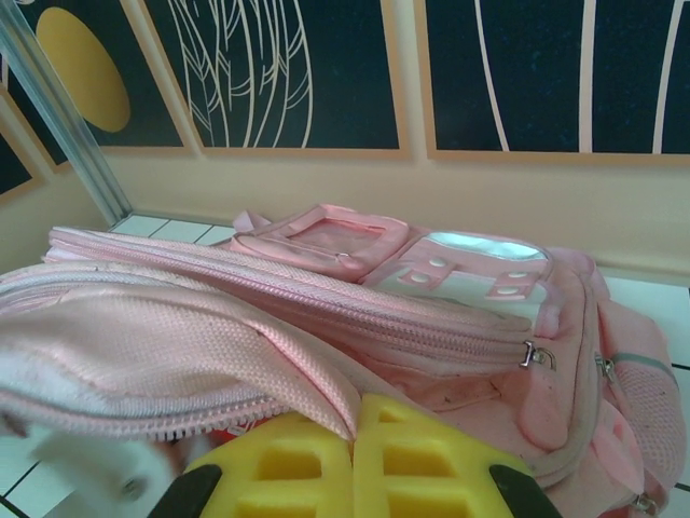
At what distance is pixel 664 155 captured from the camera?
1.211ft

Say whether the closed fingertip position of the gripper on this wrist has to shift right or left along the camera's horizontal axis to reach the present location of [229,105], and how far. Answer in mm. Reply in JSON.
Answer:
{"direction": "left", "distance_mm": 153}

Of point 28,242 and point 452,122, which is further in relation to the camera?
point 28,242

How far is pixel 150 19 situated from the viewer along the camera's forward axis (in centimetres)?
52.4

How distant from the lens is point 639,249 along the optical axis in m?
0.425

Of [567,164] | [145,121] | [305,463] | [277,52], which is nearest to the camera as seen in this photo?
[305,463]

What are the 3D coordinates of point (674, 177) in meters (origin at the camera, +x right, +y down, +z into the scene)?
(0.294, -0.077, 0.375)

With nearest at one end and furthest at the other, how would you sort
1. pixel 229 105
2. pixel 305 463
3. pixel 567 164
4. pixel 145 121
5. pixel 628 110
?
pixel 305 463 → pixel 628 110 → pixel 567 164 → pixel 229 105 → pixel 145 121

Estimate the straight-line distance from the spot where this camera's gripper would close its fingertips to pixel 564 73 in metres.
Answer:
0.386

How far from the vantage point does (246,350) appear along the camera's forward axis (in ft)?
0.270

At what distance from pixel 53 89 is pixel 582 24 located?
0.750 meters

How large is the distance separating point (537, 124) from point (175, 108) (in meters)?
0.477

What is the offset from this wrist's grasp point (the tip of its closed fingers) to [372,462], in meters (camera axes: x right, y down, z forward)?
(0.002, -0.004, -0.029)

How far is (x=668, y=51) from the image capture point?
32.6 centimetres

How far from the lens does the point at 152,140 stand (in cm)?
66.7

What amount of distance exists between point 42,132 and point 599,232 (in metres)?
0.824

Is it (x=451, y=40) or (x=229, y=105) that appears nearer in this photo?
(x=451, y=40)

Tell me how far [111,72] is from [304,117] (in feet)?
1.064

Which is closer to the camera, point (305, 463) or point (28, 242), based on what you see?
point (305, 463)

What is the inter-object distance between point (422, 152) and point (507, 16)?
0.152 m

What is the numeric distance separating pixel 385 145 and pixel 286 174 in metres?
0.159

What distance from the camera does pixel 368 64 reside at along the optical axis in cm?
43.8

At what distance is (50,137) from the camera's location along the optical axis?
70.5cm

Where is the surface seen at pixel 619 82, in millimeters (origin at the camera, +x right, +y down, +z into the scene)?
(229, -151, 352)

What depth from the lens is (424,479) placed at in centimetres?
6.0

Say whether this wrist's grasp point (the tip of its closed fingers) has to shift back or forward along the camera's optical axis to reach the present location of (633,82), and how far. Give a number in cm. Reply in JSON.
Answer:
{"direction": "forward", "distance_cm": 25.4}

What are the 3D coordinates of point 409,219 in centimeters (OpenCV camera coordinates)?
(8.1, -5.5, 53.6)
